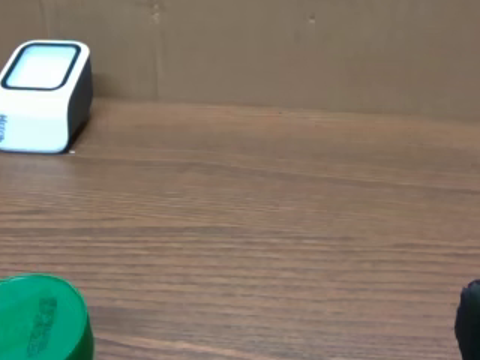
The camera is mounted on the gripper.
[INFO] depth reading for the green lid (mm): 199
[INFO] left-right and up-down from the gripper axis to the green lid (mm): 77 left, then 98 down
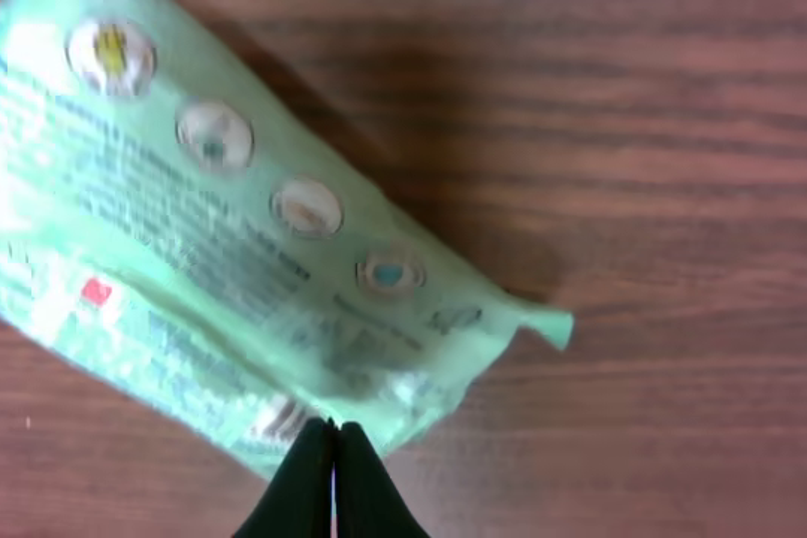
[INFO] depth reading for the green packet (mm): 94
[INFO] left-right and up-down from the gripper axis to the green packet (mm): 24 left, then 27 up
